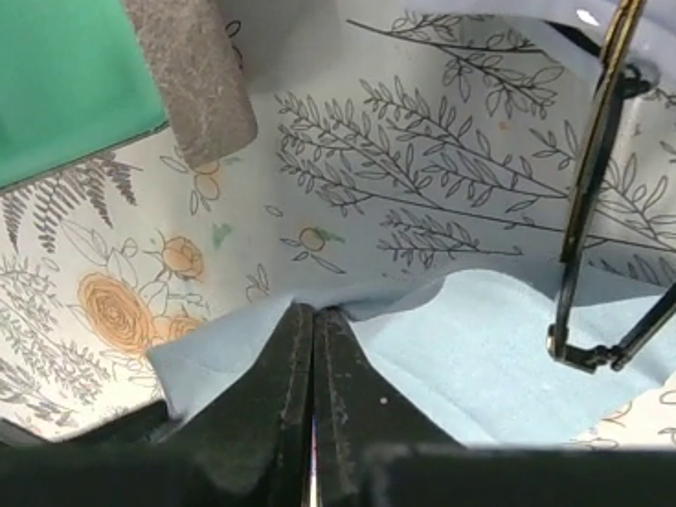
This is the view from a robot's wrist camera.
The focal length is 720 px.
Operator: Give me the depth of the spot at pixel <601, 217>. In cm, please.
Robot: About 17.2 centimetres.
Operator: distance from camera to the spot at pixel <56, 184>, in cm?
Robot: I'd estimate 26.7 centimetres.
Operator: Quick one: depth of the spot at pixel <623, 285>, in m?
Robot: Around 0.175 metres.
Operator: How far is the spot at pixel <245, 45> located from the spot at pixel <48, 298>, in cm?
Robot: roughly 17.1 centimetres
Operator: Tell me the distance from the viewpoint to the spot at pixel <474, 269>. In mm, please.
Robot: Around 196 millimetres.
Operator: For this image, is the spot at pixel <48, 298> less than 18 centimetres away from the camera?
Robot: no
